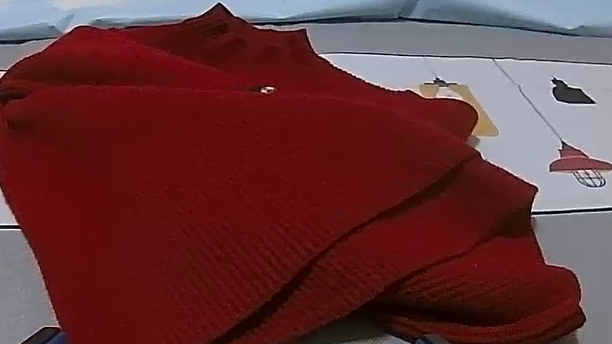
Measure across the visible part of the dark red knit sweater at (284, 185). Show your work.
Real size ≈ 37.8 cm
Edge pixels: (14, 216), (492, 163)
Size in pixels = √((492 - 14)² + (216 - 163)²) = 481 px
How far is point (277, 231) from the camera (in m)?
0.385
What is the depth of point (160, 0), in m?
0.862
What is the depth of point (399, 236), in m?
0.379
